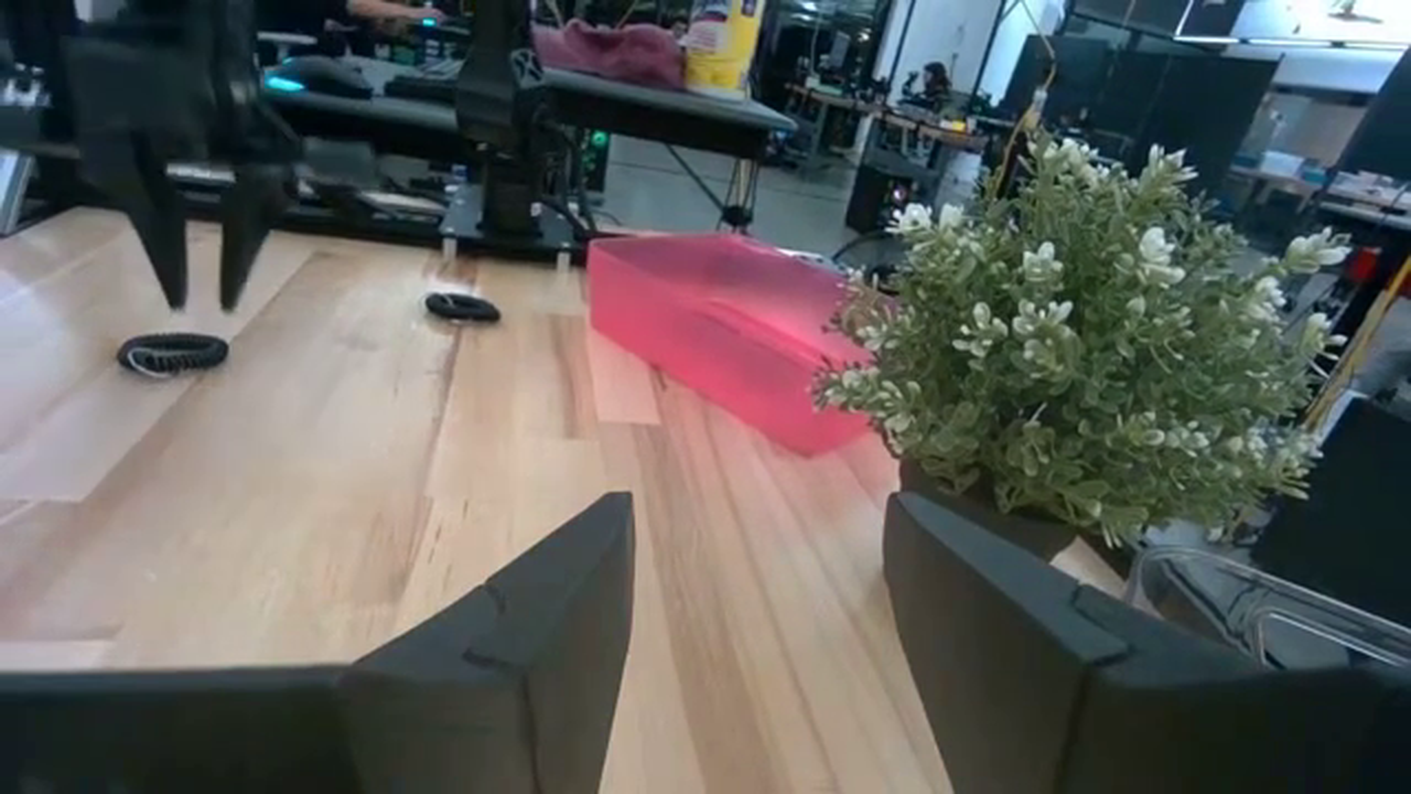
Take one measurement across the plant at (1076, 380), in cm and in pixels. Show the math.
Physical size: about 12.8 cm
Edge pixels: (1038, 511), (1135, 179)
Size in the image = sqrt((1135 - 1038)^2 + (511 - 179)^2) = 346 px
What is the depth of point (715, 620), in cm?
31.9
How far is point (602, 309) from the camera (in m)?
0.575
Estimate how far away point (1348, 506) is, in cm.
185.4
